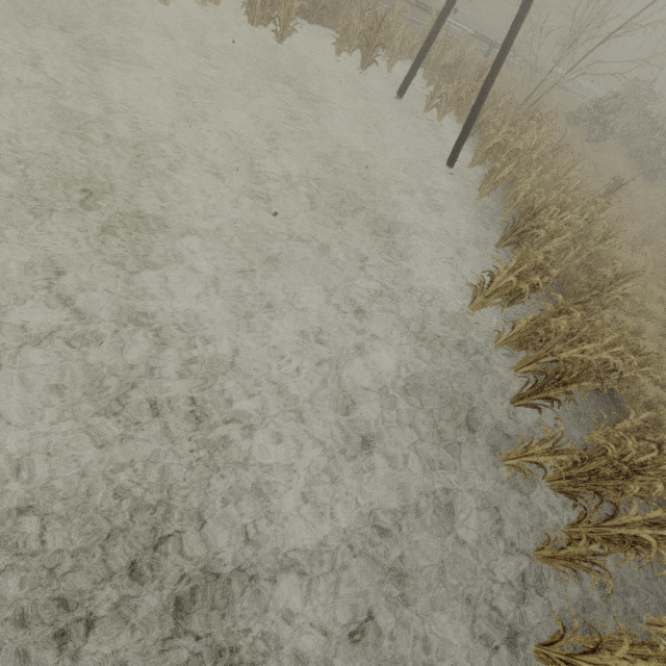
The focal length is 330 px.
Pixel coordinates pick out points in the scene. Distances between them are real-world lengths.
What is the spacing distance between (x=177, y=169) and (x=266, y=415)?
520 cm

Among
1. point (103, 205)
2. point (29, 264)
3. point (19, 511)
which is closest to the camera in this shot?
point (19, 511)

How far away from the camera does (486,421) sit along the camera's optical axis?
20.0 ft

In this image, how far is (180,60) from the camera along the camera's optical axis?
8.45 meters

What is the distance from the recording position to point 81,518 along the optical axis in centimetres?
346

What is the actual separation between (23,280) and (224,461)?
11.9ft

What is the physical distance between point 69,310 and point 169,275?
4.54 ft

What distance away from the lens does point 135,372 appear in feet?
14.3

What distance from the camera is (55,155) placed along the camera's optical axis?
566 cm

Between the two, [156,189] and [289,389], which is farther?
[156,189]

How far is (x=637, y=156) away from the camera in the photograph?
19.8m

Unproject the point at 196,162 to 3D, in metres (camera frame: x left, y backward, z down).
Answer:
(2.80, -6.81, -3.48)

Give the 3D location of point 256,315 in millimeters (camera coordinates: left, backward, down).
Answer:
(1255, -5465, -282)

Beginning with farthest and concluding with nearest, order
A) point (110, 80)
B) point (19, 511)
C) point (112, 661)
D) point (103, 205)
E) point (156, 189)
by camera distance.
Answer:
point (110, 80) > point (156, 189) > point (103, 205) > point (19, 511) > point (112, 661)

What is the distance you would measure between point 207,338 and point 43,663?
353 cm

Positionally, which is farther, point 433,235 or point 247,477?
point 433,235

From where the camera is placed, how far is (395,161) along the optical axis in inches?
389

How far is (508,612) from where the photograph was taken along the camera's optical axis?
14.9 ft

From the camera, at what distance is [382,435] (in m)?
5.19

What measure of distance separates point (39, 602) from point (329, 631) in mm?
2882

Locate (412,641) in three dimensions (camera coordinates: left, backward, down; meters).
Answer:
(-0.95, -3.97, 3.68)

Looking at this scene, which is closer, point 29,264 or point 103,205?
point 29,264
